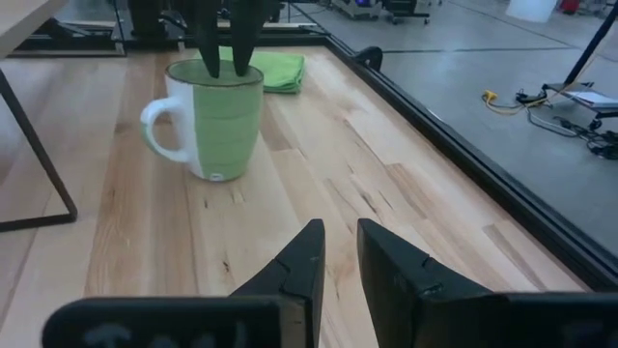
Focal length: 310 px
Which of the dark shelf leg near (x=33, y=222) or the green mug near (x=213, y=105) sits with a smaller gap to the image's lower border?
(1) the dark shelf leg (2) the green mug
Answer:
1
Would the dark shelf leg near (x=33, y=222) be cut away before the middle if you cropped the photo bit by bit from its right side?
(1) no (2) yes
Answer:
1
Suppose the green mug near (x=213, y=105) and the dark shelf leg near (x=33, y=222) swapped spots. In the image, which side of the dark shelf leg near (x=33, y=222) would the green mug near (x=213, y=105) then be on: left or right?
(1) left (2) right
Answer:
1
Picture a shutter sliding up over the image from the bottom. Which gets covered first: the dark shelf leg near (x=33, y=222) or the green mug near (x=213, y=105)?
(1) the dark shelf leg (2) the green mug
Answer:
1
Would the green mug near (x=213, y=105) sit on the left once the photo is rotated through 180 degrees?
(1) yes (2) no
Answer:
2
